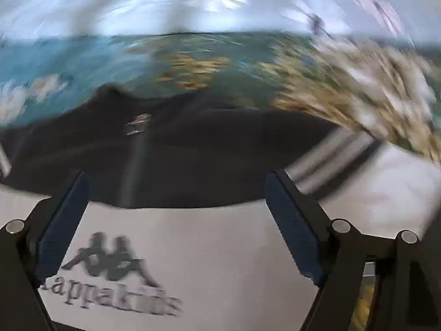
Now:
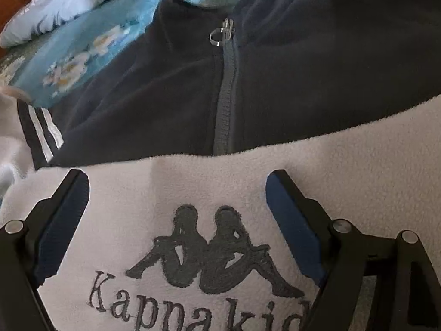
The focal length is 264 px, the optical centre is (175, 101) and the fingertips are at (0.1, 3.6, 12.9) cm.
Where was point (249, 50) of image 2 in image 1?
[152, 144]
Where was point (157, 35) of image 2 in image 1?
[92, 115]
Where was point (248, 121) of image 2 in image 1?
[142, 191]
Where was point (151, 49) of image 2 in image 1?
[86, 123]
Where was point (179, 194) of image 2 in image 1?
[96, 225]
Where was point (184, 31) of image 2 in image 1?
[112, 118]
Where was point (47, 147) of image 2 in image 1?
out of view
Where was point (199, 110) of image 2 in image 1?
[113, 177]
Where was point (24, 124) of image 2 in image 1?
out of view
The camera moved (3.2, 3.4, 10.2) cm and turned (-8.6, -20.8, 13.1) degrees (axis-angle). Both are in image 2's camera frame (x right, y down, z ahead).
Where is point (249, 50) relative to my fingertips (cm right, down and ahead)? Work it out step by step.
Match in image 1: (152, 144)
Lens distortion: small
With the camera's turn undone = (152, 144) rotated by (8.6, 20.8, -13.1) degrees = (255, 98)
Shift in y = 98 - 50 = 48 px
Pixels from centre = 98 - 101 = -3 px
Depth = (focal length * move down - pixels from centre * move ahead) / shift = (264 * 3.4 - (-3) * 10.2) / 48 = (897.6 - (-30.6)) / 48 = 928.2 / 48 = 19.3 cm
Right of the camera ~ 5.6 cm
Down from the camera ~ -4.0 cm
Offset = (right, down, depth) - fingertips = (5.6, -4.0, 19.3) - (0.1, 3.6, 12.9) = (5.5, -7.6, 6.4) cm
Between the fingers? no
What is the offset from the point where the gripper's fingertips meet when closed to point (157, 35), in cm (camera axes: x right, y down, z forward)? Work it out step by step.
Match in image 1: (92, 115)
Lens distortion: small
With the camera's turn undone = (92, 115) rotated by (8.6, 20.8, -13.1) degrees = (190, 82)
Shift in y = 82 - 35 = 47 px
Pixels from centre = 82 - 101 = -19 px
Depth = (focal length * move down - pixels from centre * move ahead) / shift = (264 * 3.4 - (-19) * 10.2) / 47 = (897.6 - (-193.8)) / 47 = 1091.4 / 47 = 23.2 cm
Right of the camera ~ -1.7 cm
Down from the camera ~ -5.9 cm
Offset = (right, down, depth) - fingertips = (-1.7, -5.9, 23.2) - (0.1, 3.6, 12.9) = (-1.8, -9.5, 10.3) cm
Between the fingers? no
